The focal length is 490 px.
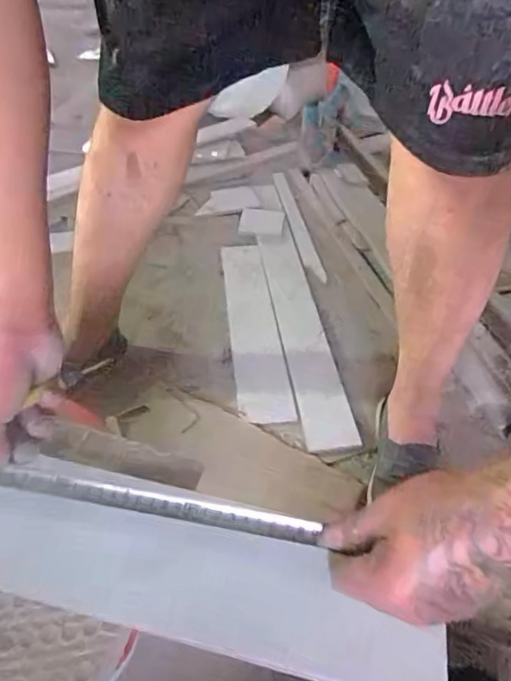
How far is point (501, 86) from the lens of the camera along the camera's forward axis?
0.382 meters

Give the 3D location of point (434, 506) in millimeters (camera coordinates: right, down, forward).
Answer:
(101, 94, 274)

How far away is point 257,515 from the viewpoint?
13.77 inches

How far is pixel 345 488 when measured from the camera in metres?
0.690

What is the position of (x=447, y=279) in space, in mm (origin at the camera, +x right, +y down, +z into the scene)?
(212, -67, 535)

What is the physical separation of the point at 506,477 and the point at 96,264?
568mm

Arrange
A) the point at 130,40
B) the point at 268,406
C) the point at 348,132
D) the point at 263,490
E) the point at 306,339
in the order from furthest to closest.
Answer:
the point at 348,132
the point at 306,339
the point at 268,406
the point at 263,490
the point at 130,40

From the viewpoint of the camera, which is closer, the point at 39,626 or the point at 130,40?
the point at 39,626

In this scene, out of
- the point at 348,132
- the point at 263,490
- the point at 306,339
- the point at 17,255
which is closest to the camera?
the point at 17,255

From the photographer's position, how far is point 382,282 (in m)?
1.016

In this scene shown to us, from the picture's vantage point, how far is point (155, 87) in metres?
0.527

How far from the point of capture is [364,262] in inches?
41.17

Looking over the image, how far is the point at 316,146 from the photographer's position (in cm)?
130.1

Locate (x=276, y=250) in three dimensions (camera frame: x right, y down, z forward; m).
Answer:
(0.046, -0.202, 1.085)

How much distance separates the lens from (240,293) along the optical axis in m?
0.973

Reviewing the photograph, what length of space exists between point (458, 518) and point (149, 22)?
0.511 m

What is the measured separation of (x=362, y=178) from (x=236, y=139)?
15.71 inches

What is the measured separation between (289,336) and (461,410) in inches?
12.43

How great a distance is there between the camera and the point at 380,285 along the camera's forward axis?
1.013m

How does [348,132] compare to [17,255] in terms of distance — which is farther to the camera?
[348,132]

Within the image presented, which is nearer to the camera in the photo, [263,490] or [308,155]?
[263,490]

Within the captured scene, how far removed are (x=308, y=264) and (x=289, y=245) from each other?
7.5 centimetres

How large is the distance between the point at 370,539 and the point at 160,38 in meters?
0.499
